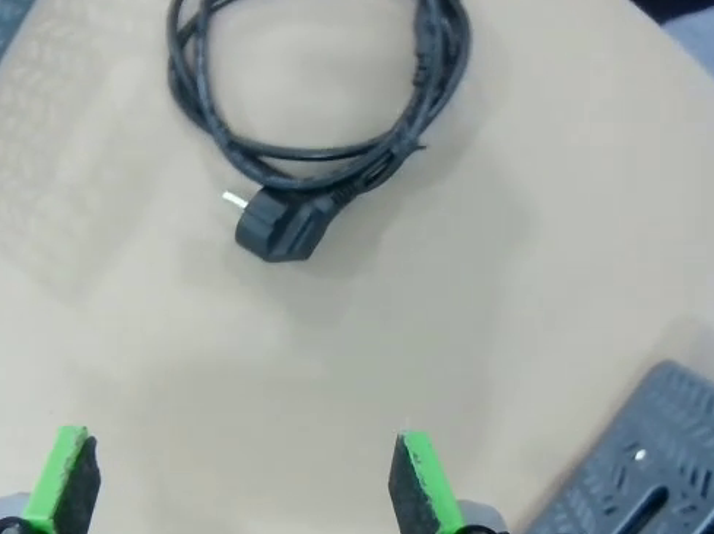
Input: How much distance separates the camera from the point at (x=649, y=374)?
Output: Roughly 308 millimetres.
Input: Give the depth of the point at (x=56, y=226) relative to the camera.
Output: Approximately 294 millimetres.
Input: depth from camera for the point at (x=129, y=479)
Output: 319 millimetres or so.
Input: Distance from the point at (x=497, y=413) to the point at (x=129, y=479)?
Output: 248 millimetres
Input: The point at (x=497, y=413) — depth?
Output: Maybe 314 millimetres.
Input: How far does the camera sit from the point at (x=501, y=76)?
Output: Looks like 284 millimetres.
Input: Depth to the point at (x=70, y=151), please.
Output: Close to 288 millimetres.
